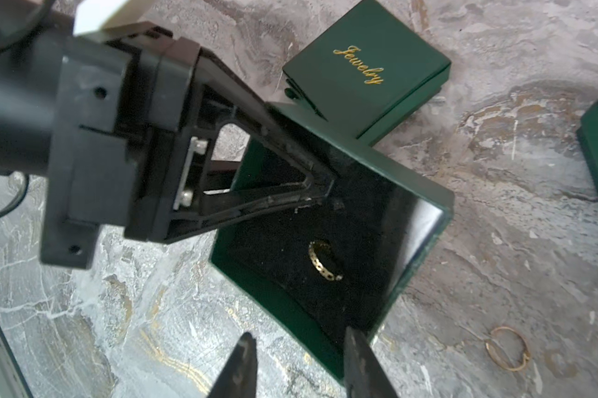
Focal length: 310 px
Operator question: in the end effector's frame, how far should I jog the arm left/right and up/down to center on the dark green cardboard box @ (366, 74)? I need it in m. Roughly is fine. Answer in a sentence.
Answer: Aligning the claw with the dark green cardboard box @ (366, 74) in the gripper frame takes 0.04 m right and 0.05 m up.
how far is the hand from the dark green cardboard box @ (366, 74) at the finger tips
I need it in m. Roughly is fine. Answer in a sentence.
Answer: Measured from the fingertips, the dark green cardboard box @ (366, 74) is 0.17 m away.
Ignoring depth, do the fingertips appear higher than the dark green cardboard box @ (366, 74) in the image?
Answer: No.
